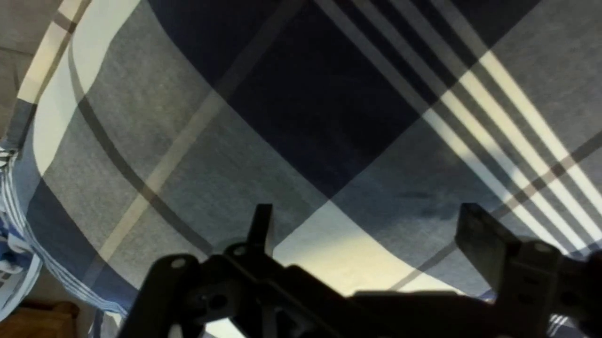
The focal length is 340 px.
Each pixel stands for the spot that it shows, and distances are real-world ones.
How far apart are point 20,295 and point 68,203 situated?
1.294 metres

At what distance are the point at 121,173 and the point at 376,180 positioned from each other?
0.510 ft

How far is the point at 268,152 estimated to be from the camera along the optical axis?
18.0 cm

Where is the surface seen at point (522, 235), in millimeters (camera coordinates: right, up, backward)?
(127, -38, -200)

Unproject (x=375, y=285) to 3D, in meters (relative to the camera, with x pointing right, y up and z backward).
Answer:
(0.045, -0.072, -0.216)

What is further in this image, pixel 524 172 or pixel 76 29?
pixel 76 29

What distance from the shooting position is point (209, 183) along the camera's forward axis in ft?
0.643

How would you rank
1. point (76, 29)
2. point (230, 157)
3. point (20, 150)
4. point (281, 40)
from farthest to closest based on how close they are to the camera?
point (20, 150) > point (76, 29) > point (230, 157) > point (281, 40)

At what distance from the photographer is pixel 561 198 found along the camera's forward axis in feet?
0.609

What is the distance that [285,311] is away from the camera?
8.7 centimetres

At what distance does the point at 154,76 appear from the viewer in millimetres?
186

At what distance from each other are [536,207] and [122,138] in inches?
9.41

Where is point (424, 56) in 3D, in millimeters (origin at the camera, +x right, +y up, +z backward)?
(52, 49, -148)

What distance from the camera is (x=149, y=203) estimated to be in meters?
0.214

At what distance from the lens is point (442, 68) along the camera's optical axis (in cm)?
14.9

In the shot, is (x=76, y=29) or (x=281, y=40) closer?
(x=281, y=40)

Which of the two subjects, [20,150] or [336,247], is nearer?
[336,247]

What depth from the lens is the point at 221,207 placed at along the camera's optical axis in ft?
0.658

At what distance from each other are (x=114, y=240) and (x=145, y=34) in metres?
0.139

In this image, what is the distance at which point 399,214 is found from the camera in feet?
0.601

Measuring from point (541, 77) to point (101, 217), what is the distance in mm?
265

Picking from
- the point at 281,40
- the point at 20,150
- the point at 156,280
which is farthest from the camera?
the point at 20,150

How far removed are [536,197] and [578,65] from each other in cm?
7.0
